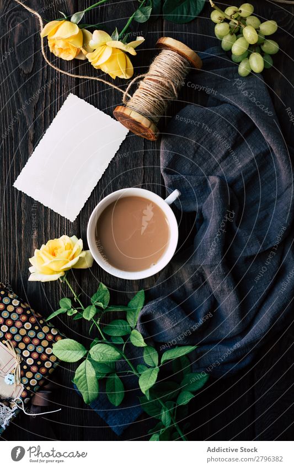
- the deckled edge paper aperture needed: 84 mm
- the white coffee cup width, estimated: 102 mm
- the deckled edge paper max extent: 129 mm
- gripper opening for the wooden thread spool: 52 mm
